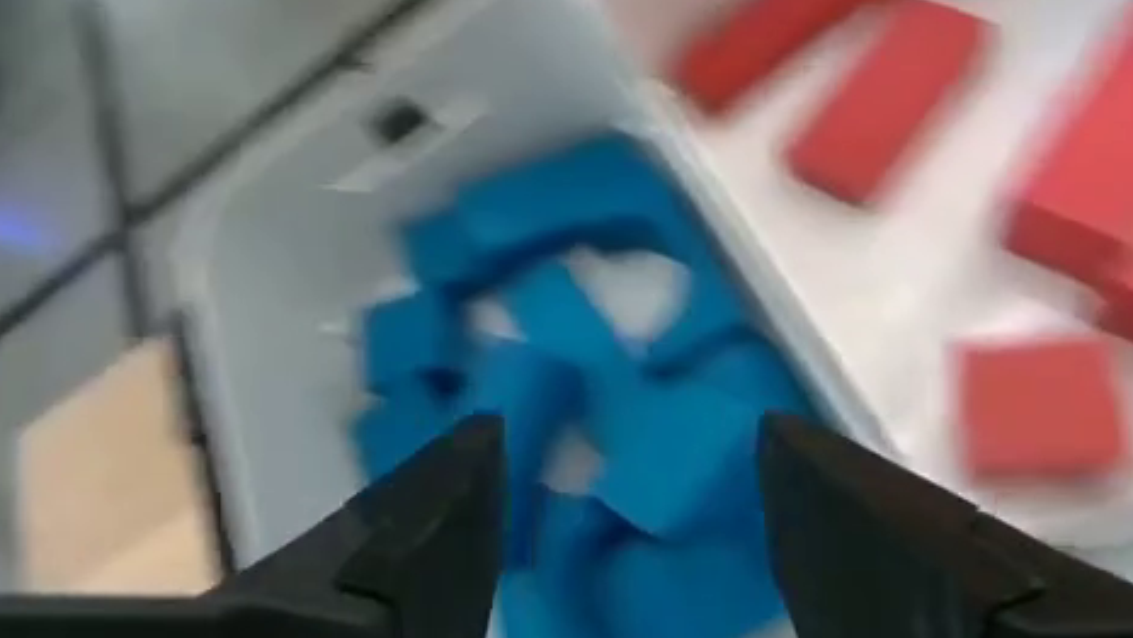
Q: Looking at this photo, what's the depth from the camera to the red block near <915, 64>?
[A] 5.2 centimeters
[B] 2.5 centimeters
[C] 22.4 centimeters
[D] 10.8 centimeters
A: C
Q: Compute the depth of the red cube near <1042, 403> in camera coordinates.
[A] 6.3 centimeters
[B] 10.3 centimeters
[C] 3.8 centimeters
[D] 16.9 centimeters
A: D
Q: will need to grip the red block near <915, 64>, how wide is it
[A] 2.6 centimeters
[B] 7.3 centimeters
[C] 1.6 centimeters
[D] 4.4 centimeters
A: A
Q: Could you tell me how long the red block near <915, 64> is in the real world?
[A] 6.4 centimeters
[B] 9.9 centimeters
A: A
